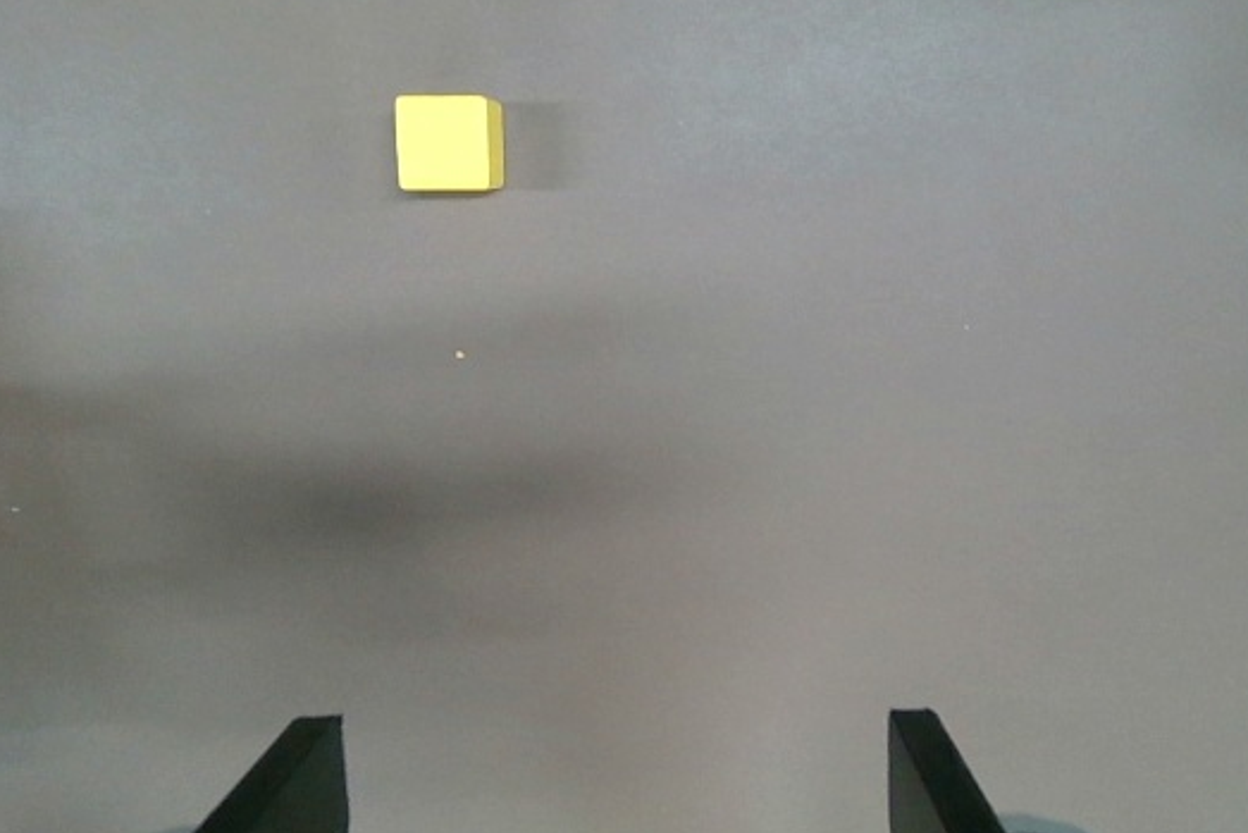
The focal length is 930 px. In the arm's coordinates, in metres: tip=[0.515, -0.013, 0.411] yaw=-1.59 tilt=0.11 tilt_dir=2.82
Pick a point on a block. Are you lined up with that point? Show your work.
Block: at (447, 132)
Spot straight below the gripper: (676, 342)
Offset right in the image ≈ -0.117 m
Offset up in the image ≈ 0.123 m
Image right, in the arm's axes = (cos(yaw), sin(yaw)) = (cos(-1.59), sin(-1.59)) = (-0.019, -1.000)
Image up, in the arm's axes = (-sin(yaw), cos(yaw)) = (1.000, -0.019)
Move = offset right × image right + offset up × image up = -0.117 × (-0.019, -1.000) + 0.123 × (1.000, -0.019) = (0.125, 0.115) m
New position = tip + move = (0.515, -0.013) + (0.125, 0.115) = (0.640, 0.102) m
Distance to move = √(0.125² + 0.115²) = 0.170 m
Lined up (within 0.02 m)? 0.170 ≥ 0.02, so no
